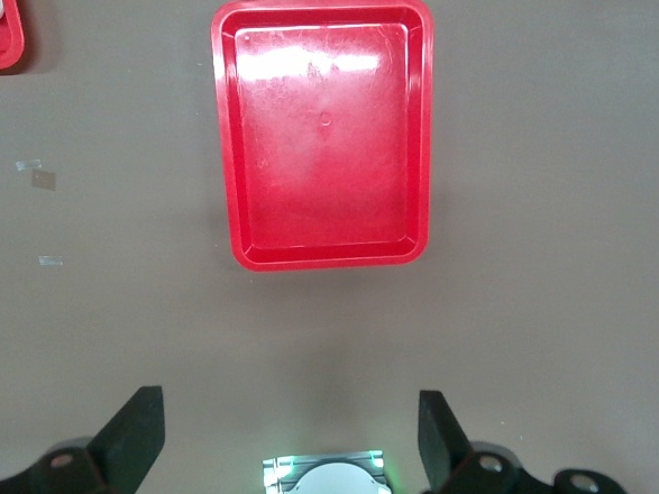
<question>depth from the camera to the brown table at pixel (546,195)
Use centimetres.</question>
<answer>61.0</answer>
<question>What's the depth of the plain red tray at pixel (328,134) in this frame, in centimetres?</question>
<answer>56.8</answer>
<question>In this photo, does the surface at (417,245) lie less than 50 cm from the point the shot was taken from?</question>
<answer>no</answer>
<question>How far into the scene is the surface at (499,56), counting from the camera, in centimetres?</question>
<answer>55.4</answer>
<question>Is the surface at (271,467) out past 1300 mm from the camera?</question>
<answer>no</answer>
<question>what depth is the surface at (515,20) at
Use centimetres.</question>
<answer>54.3</answer>
